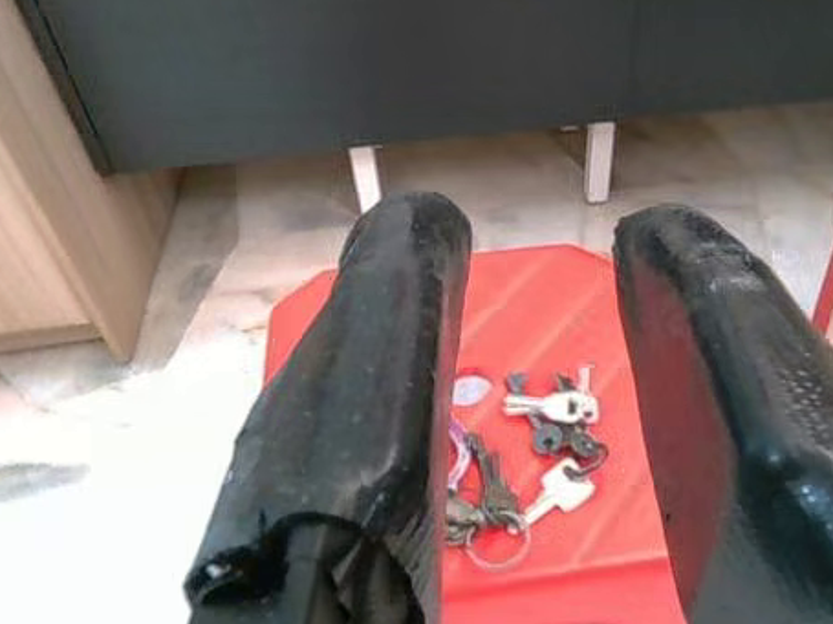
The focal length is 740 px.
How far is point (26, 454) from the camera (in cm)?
94.8
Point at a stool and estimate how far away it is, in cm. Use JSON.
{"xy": [540, 302], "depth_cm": 52.0}
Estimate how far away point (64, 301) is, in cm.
96.4
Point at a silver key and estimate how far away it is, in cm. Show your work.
Position in the image: (562, 491)
Edge pixels: (526, 523), (575, 478)
Span in the image = sqrt((575 - 526)^2 + (523 - 478)^2) = 67 px
Actual span: about 3.6 cm
Depth = focal length * actual span / span in the image = 740 * 3.6 / 67 = 39.8 cm
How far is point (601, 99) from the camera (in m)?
1.084
